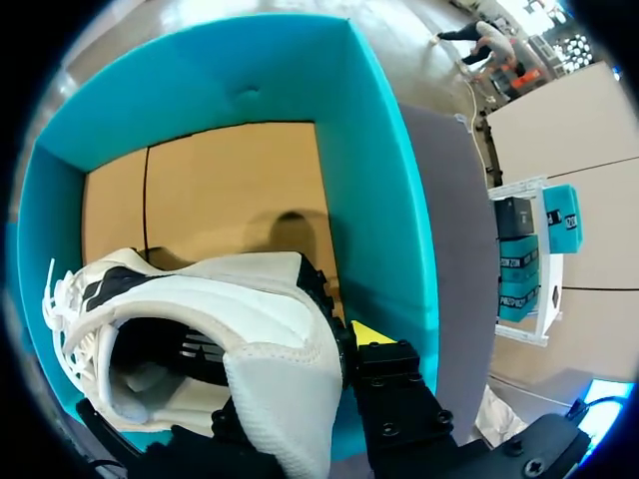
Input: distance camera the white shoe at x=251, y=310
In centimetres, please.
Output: ~6.6 cm
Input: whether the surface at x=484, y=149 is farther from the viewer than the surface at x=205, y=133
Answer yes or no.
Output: yes
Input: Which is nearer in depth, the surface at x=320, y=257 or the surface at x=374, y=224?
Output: the surface at x=374, y=224
